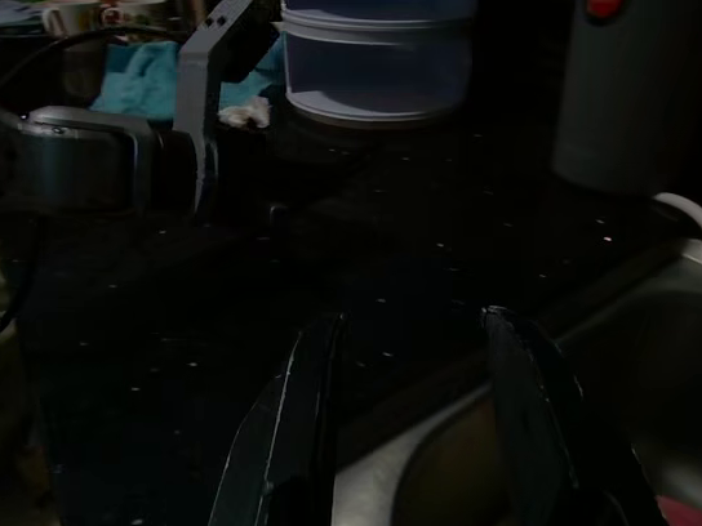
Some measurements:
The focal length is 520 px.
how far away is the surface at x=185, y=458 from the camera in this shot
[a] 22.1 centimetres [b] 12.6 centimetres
a
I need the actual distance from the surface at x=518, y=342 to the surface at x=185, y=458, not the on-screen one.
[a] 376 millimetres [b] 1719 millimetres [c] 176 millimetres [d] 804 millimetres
c
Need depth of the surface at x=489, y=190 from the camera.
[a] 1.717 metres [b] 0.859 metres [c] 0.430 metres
c
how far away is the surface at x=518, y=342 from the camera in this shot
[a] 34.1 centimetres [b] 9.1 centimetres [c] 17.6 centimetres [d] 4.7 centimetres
b
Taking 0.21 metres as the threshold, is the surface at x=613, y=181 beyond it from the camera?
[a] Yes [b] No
a
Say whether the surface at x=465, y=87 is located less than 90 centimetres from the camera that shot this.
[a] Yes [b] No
a
